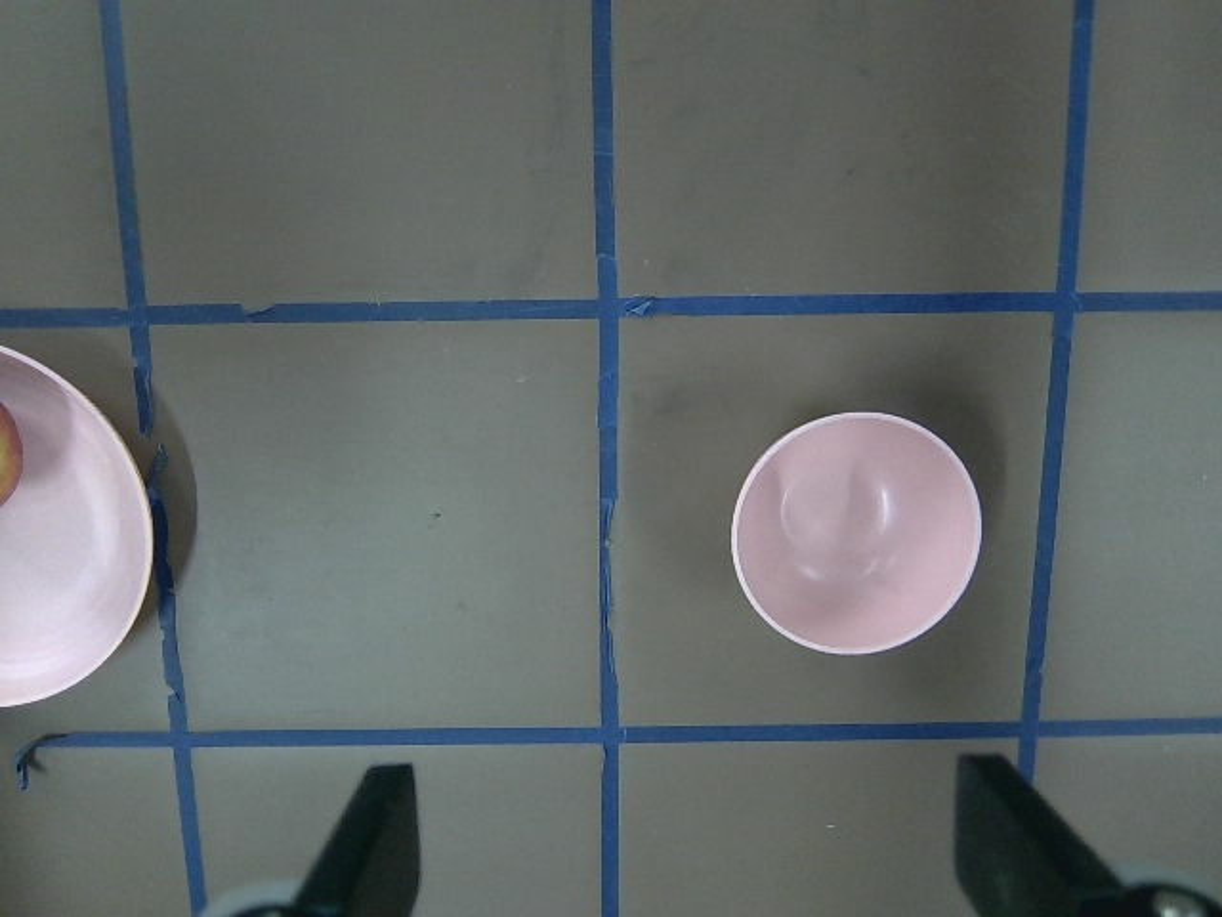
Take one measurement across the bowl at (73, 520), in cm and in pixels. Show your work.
Real size ~ 15.5 cm
Edge pixels: (76, 390), (76, 682)
Size in pixels = 682 - 390 = 292 px
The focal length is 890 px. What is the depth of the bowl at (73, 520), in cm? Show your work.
Depth = focal length * real size / size in pixels = 890 * 15.5 / 292 = 47.2 cm
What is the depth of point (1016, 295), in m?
0.454
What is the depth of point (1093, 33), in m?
0.431
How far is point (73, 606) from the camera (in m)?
0.476
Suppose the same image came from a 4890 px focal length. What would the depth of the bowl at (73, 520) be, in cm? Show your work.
Depth = focal length * real size / size in pixels = 4890 * 15.5 / 292 = 259.6 cm
